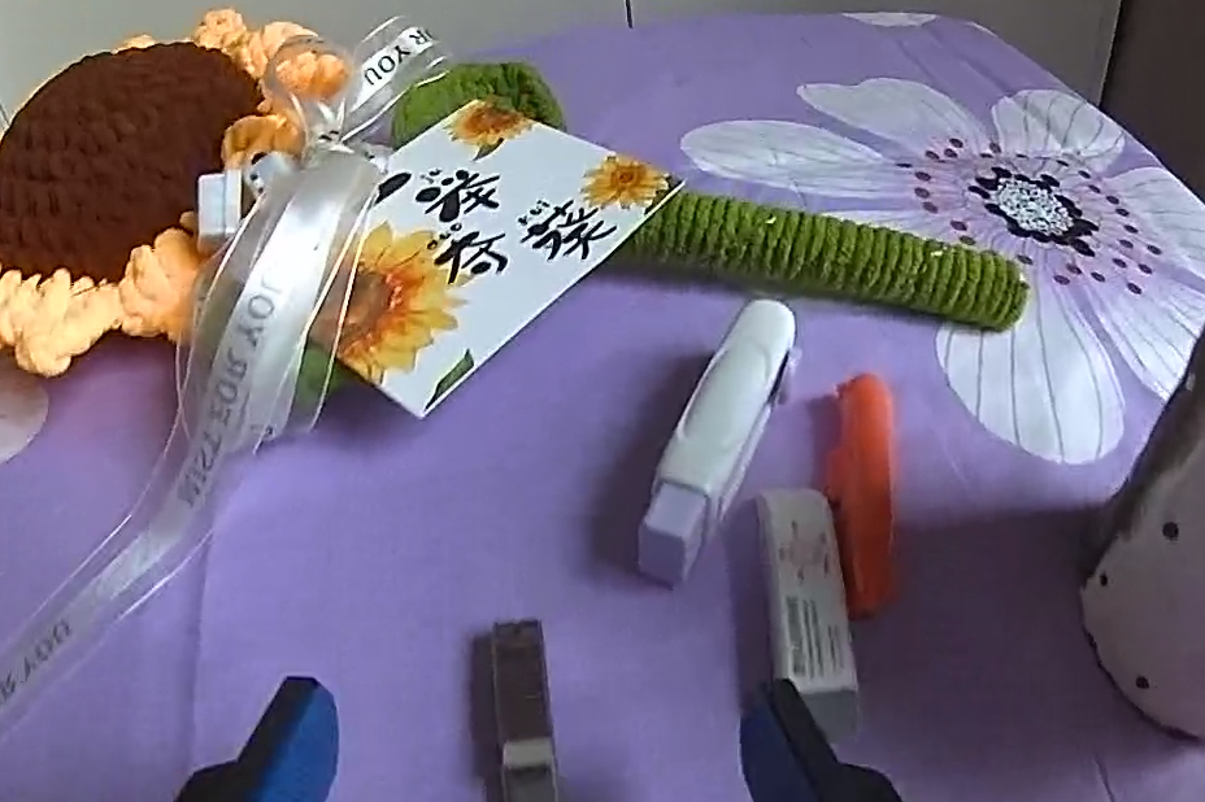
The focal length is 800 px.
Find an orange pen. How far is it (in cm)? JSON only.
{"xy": [860, 478], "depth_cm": 17.4}
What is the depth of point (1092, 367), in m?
0.198
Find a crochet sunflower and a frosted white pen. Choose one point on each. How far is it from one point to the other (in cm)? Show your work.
Crochet sunflower: at (66, 238), depth ≈ 22.4 cm
Frosted white pen: at (716, 436), depth ≈ 17.0 cm
Offset across the image ≈ 21.2 cm
Depth offset = 22.4 - 17.0 = 5.4 cm
Total distance = √(offset across the image² + depth offset²) = √(21.2² + 5.4²) = 21.9 cm
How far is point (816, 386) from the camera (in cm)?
20.5
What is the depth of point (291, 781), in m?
0.098
